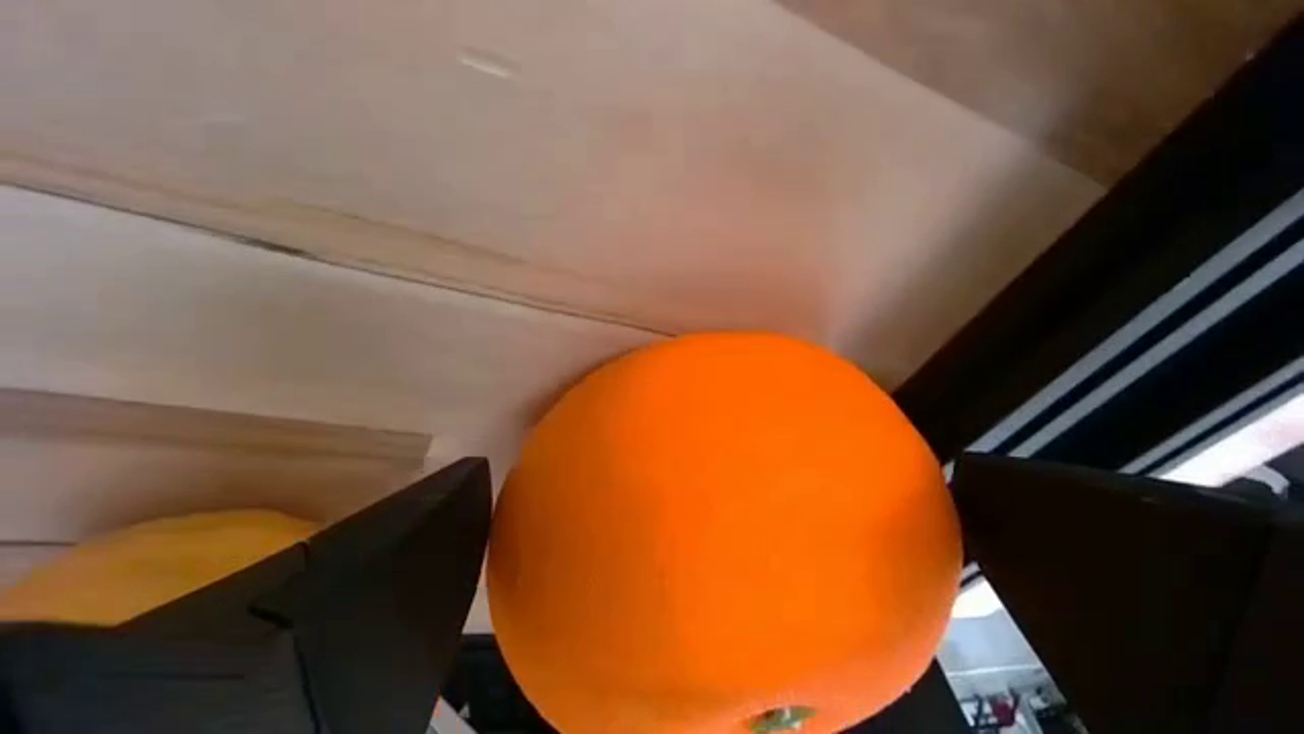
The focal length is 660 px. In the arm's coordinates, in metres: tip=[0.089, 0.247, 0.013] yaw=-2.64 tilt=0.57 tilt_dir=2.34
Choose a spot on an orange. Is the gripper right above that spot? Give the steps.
Orange: pixel (726, 541)
Going straight down, the gripper lands at: (727, 477)
Gap right in the picture ~ -0.004 m
Gap up in the picture ~ 0.014 m (measured in the arm's xy plane; from this camera angle, the point appears below the landing spot)
Picture right, in the arm's axes = (cos(yaw), sin(yaw)) = (cos(-2.64), sin(-2.64)) = (-0.877, -0.481)
Picture up, in the arm's axes = (-sin(yaw), cos(yaw)) = (0.481, -0.877)
Move = gap right * picture right + gap up * picture up = -0.004 * (-0.877, -0.481) + 0.014 * (0.481, -0.877) = (0.010, -0.010) m
Goal = tip + move = (0.089, 0.247) + (0.010, -0.010) = (0.099, 0.237) m
Distance to move = sqrt(0.010**2 + (-0.010)**2) = 0.014 m
Lined up (within 0.02 m)? 0.014 < 0.02, so yes
